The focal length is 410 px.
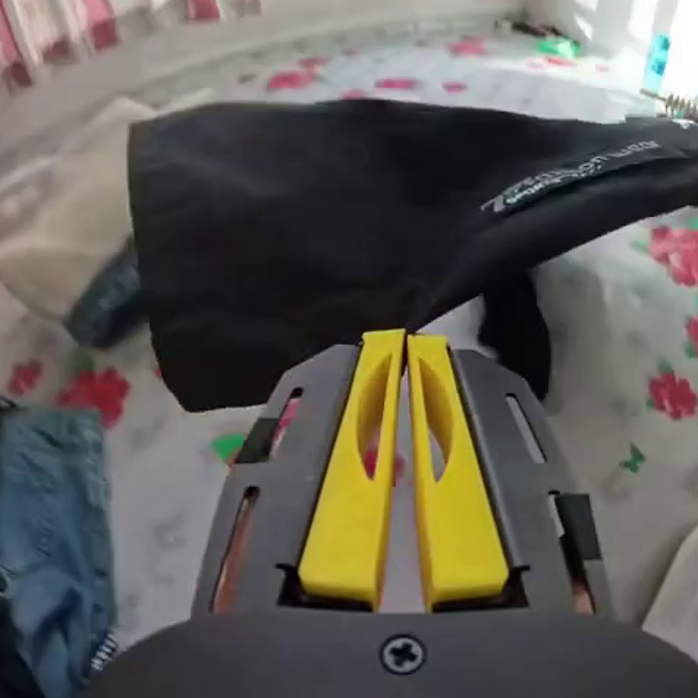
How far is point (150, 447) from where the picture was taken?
451 millimetres

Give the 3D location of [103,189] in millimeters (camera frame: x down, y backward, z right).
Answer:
(-187, -438, -305)

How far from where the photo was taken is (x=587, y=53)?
1198mm

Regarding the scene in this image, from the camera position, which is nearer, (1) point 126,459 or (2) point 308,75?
(1) point 126,459

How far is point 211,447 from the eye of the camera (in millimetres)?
441

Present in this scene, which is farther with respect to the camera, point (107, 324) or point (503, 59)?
point (503, 59)

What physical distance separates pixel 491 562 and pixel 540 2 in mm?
2160

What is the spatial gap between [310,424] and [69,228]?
0.484m

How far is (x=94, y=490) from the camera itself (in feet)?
1.341

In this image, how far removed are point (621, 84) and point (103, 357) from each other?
1.596m

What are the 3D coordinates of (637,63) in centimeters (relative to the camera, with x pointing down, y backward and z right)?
(-109.2, -107.2, 104.9)

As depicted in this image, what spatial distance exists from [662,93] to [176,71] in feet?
5.441

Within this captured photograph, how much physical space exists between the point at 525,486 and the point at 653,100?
4.792 ft

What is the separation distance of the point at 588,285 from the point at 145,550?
25.14 inches

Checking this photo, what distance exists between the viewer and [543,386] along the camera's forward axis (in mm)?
409

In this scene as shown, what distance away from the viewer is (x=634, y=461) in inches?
13.94

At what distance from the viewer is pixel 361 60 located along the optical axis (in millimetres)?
1171

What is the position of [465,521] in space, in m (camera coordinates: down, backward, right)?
(0.031, -0.069, 0.020)

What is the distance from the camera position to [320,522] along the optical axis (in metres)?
0.071

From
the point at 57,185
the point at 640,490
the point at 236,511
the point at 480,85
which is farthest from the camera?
the point at 480,85

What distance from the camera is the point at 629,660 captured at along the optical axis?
39 millimetres

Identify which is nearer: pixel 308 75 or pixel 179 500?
pixel 179 500

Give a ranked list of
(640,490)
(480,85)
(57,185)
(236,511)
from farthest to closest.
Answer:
(480,85) → (57,185) → (640,490) → (236,511)
